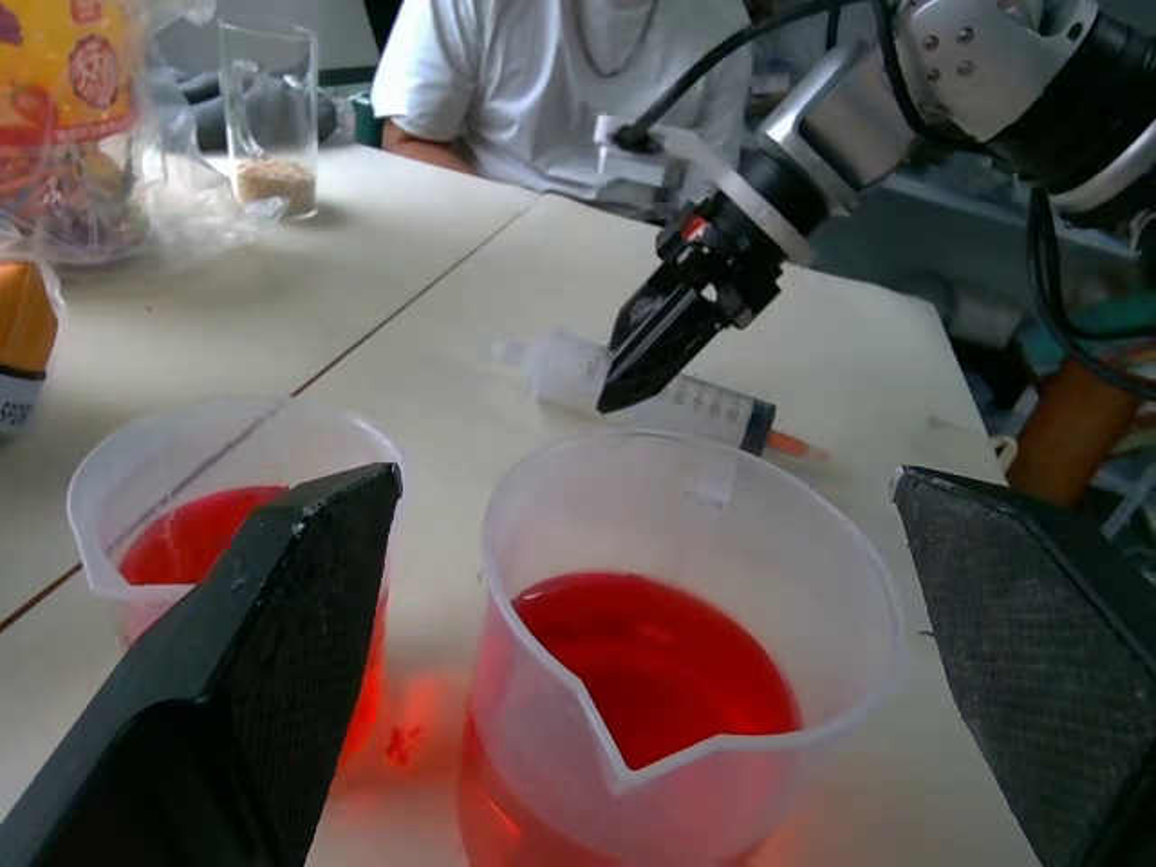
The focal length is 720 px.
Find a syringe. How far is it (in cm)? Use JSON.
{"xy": [564, 365], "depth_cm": 36.0}
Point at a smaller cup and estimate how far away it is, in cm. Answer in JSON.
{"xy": [266, 58], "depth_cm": 47.1}
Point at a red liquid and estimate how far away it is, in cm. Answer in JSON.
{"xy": [177, 550], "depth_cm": 18.9}
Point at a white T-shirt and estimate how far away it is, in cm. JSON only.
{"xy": [492, 76], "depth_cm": 88.7}
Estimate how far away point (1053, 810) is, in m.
0.066
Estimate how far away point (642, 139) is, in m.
0.342
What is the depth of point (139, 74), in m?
0.383
